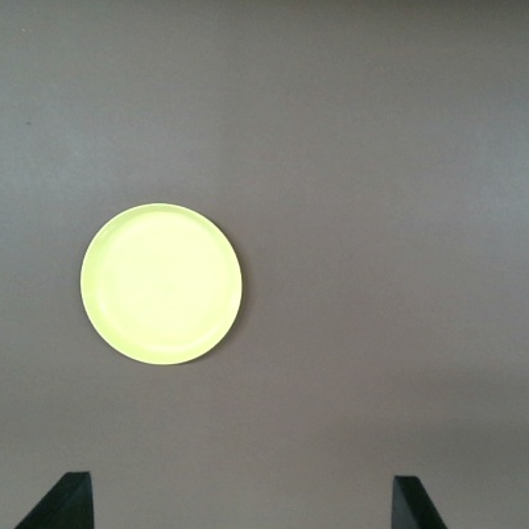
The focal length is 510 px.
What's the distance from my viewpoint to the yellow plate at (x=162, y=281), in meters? About 0.600 meters
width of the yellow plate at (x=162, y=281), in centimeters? About 18.8 centimeters
